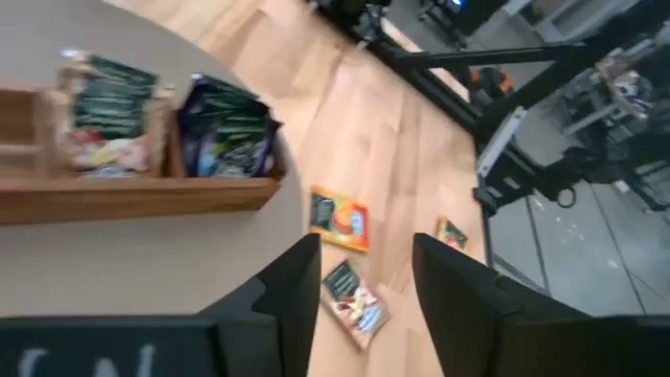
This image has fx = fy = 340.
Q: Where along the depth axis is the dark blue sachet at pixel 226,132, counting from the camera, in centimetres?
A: 26.9 centimetres
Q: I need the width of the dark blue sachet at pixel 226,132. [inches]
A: 3.0 inches
